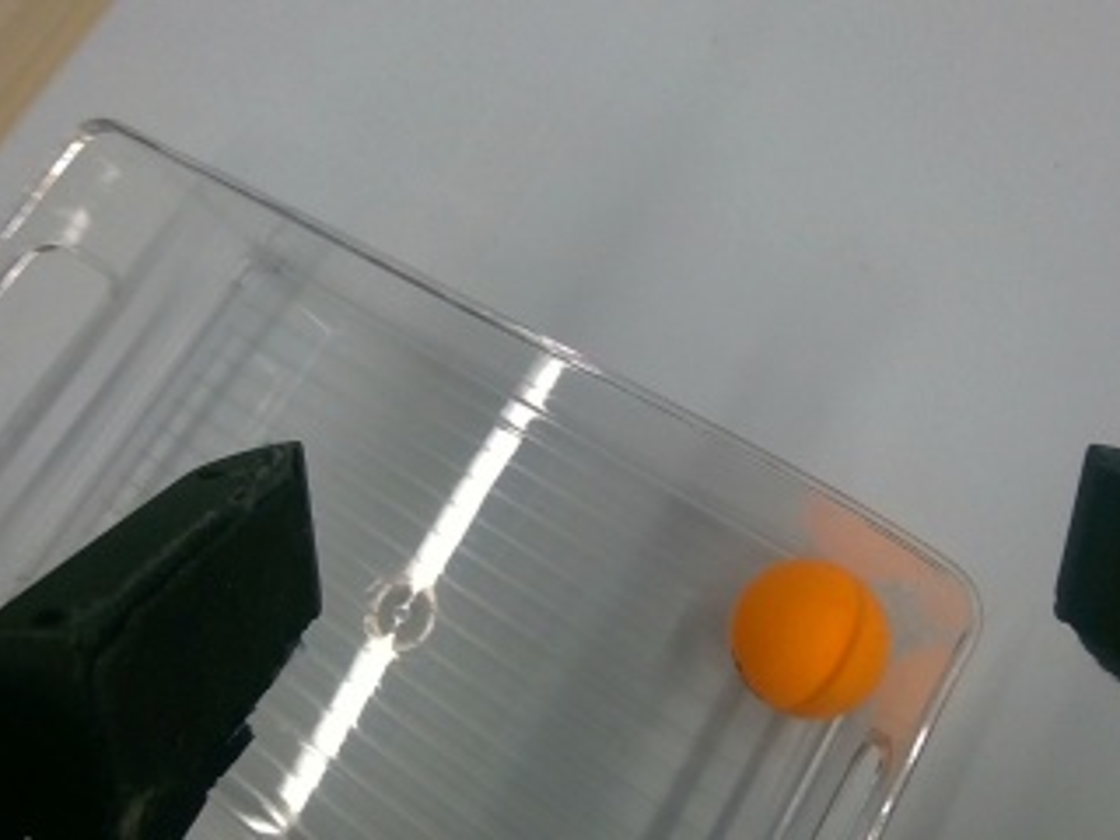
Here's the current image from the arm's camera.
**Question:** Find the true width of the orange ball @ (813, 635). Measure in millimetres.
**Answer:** About 38 mm.

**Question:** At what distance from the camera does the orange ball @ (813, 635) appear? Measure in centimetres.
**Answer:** About 18.1 cm.

